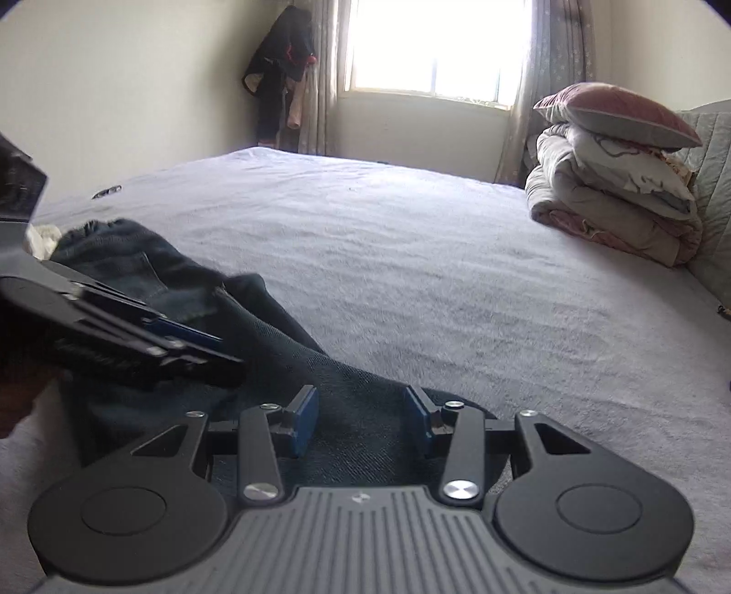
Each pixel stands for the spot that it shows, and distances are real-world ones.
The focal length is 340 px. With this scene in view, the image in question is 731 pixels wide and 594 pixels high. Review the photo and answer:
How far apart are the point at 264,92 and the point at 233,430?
2799mm

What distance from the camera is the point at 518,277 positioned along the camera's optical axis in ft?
1.510

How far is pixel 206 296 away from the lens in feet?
0.937

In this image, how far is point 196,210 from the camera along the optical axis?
0.631 metres

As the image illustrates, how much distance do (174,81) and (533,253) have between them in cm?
221.5

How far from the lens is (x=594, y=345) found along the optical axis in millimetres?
315

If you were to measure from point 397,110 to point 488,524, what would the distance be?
9.012ft

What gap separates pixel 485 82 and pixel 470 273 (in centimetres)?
248.9

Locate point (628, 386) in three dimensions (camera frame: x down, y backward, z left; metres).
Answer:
(0.075, -0.253, -0.264)

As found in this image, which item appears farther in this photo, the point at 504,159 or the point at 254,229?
the point at 504,159

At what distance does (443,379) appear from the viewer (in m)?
0.260

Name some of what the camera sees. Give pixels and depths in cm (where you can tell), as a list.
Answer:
- white cloth (44, 240)
- jeans (151, 270): 32.0 cm

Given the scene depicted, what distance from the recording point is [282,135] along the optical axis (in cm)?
239.9

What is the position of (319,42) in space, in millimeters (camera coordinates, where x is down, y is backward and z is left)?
(-2076, -2024, 324)

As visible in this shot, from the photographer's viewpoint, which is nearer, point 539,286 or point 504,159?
point 539,286

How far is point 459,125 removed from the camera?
86.44 inches

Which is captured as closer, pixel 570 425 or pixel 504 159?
pixel 570 425

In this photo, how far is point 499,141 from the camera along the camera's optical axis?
2147 mm
